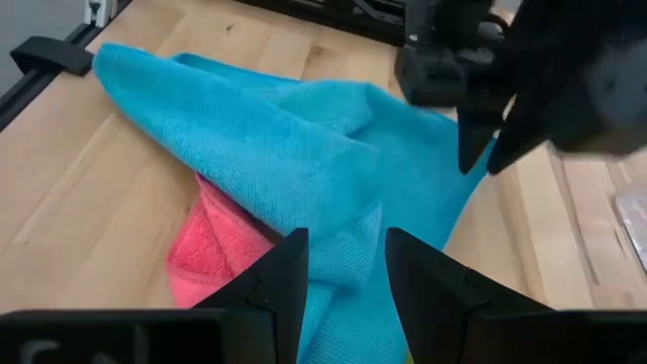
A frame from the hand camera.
Input: To get to the pink towel located at column 218, row 246, must the blue cloth located at column 331, row 158 move right or left in the picture? Format: JSON
Output: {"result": "left"}
Input: Relative to the photo, should the pink towel located at column 218, row 246 be pushed down or up so it arrives at the blue cloth located at column 331, row 158? Format: JSON
Output: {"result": "up"}
Input: Is it true that advancing the gripper 5 cm would make its fingertips undershoot the pink towel located at column 218, row 246? Format: JSON
Output: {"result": true}
Input: Does forward motion of 9.1 cm put the gripper's fingertips on the near side of the point level with the blue cloth located at column 331, row 158? Format: JSON
Output: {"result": true}
